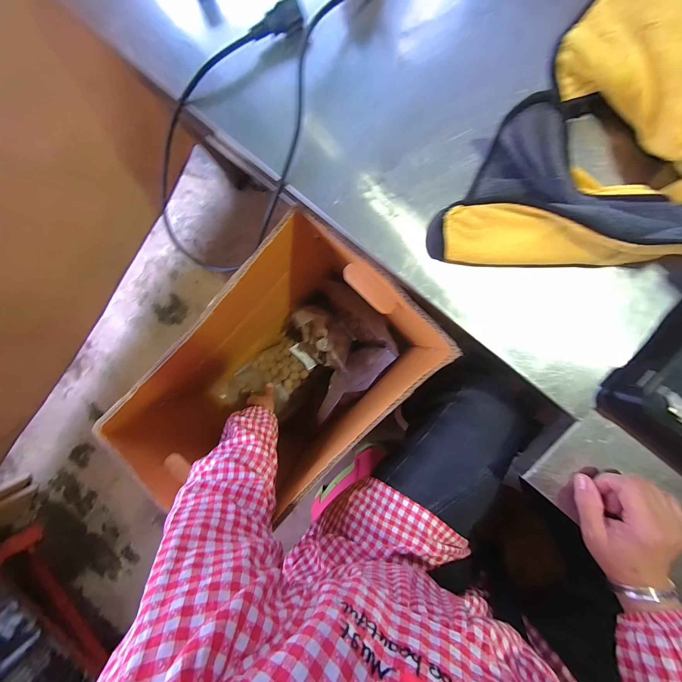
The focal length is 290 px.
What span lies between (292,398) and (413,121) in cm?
60.3

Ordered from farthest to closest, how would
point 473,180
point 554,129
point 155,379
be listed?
point 155,379, point 473,180, point 554,129

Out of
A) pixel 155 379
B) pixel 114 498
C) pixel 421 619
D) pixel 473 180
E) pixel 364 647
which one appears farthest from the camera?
pixel 114 498

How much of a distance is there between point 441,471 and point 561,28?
50.8cm

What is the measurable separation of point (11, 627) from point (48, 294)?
2.796 ft

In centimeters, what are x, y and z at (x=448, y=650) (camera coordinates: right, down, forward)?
(7.0, 20.2, 18.7)

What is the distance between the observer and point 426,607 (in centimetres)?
22.3

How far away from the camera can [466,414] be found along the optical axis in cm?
38.3

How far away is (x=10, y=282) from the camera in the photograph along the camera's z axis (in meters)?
0.67

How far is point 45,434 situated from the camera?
0.97 metres

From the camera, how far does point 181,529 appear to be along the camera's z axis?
0.25 meters

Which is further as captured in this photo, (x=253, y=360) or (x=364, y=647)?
(x=253, y=360)

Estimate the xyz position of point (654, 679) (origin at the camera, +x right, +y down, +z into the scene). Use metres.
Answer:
(0.258, 0.278, 0.236)

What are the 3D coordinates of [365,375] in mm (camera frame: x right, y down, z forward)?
(55, 78, 646)

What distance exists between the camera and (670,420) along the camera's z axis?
0.885 feet

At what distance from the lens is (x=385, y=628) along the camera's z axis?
0.19 m

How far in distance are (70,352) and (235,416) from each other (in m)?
0.72

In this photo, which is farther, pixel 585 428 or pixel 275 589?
pixel 585 428

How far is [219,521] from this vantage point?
0.875 ft

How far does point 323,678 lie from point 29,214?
92.0 centimetres

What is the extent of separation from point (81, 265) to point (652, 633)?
116.8 cm

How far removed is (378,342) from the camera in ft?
2.30

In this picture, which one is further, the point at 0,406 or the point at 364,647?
the point at 0,406
